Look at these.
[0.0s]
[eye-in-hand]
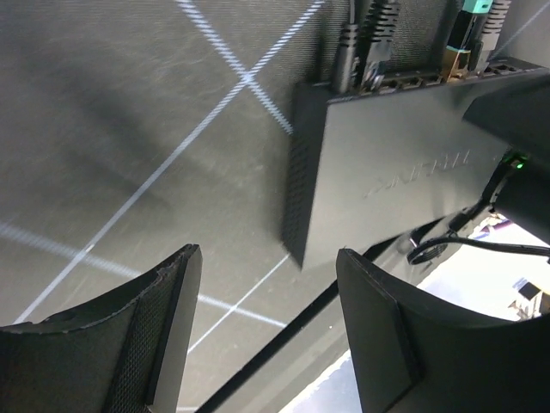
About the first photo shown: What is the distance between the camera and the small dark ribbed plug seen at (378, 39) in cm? 13.6 cm
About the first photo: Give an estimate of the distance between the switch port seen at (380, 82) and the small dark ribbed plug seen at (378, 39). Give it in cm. 1.8 cm
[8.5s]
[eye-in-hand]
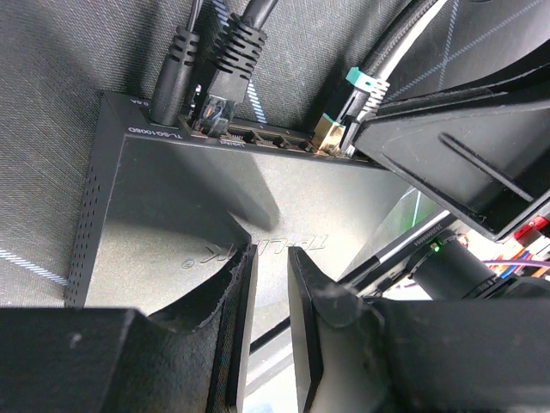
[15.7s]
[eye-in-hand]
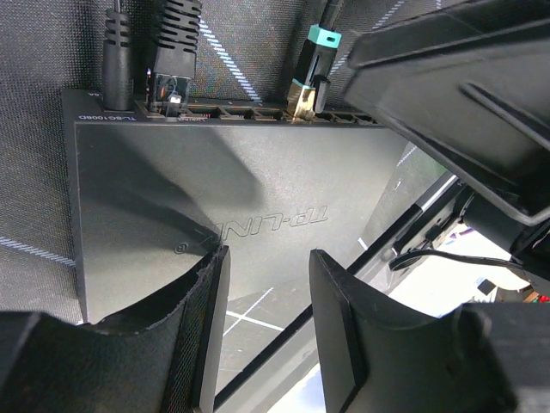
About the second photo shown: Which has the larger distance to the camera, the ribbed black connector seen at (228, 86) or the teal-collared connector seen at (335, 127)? The teal-collared connector
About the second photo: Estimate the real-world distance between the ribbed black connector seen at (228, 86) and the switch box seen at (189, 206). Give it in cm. 3.9 cm
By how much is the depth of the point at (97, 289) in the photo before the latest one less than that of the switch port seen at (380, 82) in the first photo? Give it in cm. 3.8 cm
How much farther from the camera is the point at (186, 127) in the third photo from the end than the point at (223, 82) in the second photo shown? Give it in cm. 4.2 cm
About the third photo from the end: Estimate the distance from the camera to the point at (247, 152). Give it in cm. 15.7 cm
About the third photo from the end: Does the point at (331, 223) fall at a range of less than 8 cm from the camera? No
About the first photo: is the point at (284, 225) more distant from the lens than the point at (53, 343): Yes
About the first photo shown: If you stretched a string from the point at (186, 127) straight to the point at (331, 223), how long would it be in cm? 8.8 cm
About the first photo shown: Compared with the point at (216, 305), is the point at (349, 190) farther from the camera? No
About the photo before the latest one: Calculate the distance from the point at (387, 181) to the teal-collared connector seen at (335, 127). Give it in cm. 5.2 cm
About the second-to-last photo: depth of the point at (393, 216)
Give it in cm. 26.9 cm
